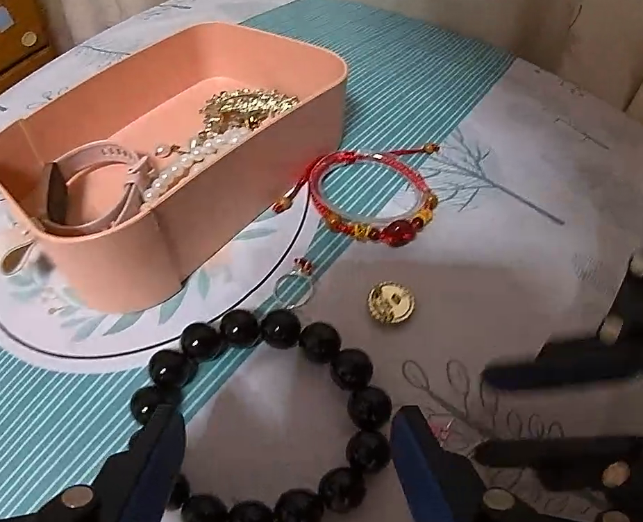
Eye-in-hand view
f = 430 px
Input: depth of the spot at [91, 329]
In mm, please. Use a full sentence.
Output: Seen from the camera, the spot at [91, 329] lies at a depth of 161mm.
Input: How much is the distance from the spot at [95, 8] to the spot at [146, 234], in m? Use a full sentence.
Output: The segment joining the spot at [95, 8] and the spot at [146, 234] has a length of 0.678m.
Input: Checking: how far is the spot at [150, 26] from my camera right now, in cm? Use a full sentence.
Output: From where the picture was taken, the spot at [150, 26] is about 36.7cm away.
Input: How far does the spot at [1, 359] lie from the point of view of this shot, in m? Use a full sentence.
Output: The spot at [1, 359] is at a depth of 0.148m.
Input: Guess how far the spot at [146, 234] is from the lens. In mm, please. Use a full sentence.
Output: From where the picture was taken, the spot at [146, 234] is about 140mm away.
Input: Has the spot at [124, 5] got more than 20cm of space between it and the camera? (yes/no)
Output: yes
